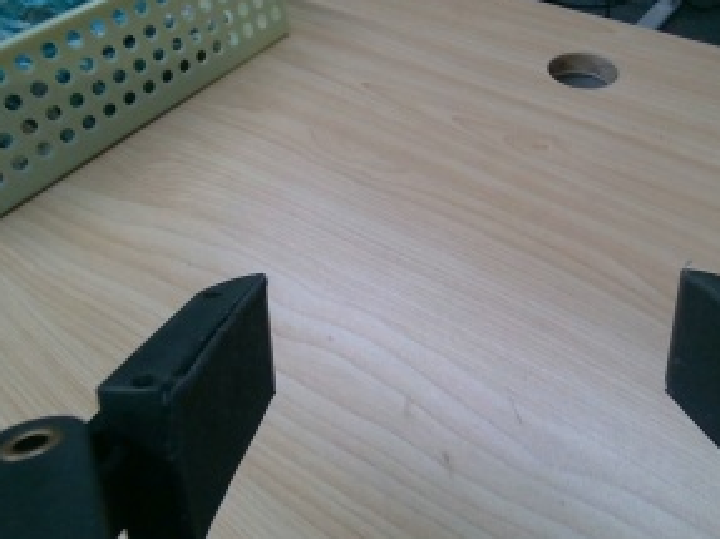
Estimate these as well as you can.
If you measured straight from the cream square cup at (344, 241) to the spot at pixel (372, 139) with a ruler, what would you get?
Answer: I don't see a cream square cup.
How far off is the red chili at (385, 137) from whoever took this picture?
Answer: The camera can't see the red chili from here.
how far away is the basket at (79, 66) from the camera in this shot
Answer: roughly 0.32 meters
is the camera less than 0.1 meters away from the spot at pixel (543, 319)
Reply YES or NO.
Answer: NO
